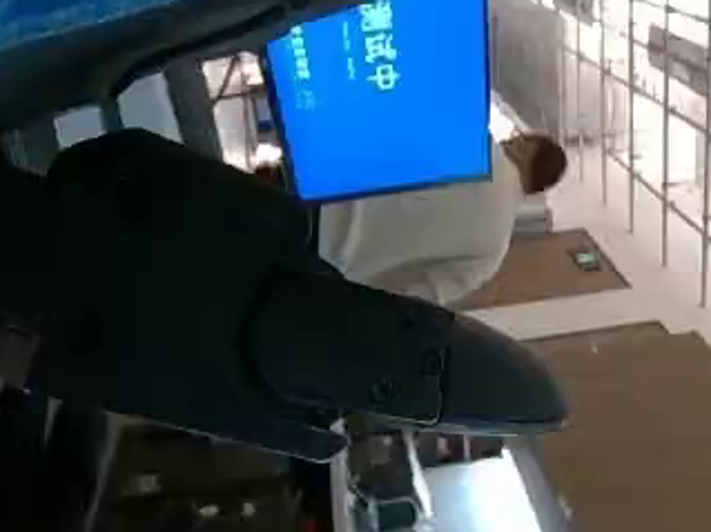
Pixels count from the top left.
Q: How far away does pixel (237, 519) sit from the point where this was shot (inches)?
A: Maybe 120.2 in.
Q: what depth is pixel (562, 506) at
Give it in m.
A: Its depth is about 2.967 m.
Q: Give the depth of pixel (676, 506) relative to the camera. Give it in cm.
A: Pixel (676, 506) sits about 288.8 cm away.
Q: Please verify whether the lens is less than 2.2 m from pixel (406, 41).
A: Yes
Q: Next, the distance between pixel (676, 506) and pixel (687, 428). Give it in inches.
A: Around 17.7 in.
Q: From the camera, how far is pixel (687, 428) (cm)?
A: The depth is 325.3 cm.
